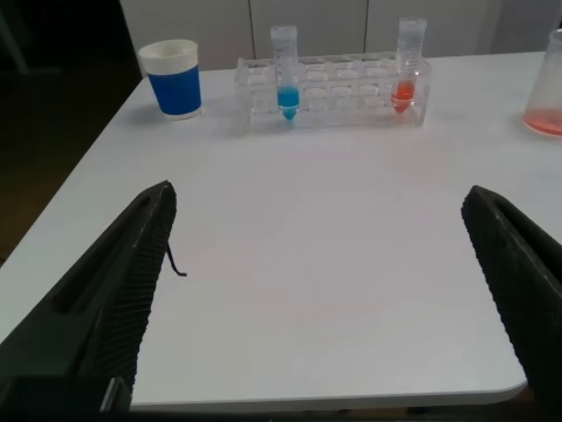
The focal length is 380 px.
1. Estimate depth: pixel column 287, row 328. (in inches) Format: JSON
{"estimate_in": 11.0}
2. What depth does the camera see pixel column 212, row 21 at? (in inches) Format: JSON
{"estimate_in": 49.3}
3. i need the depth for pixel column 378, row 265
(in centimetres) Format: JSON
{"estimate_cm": 31.9}
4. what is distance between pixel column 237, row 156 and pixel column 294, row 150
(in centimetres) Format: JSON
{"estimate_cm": 7.0}
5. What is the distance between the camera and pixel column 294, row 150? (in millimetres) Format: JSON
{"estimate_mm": 459}
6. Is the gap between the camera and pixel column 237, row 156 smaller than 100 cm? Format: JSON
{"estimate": true}
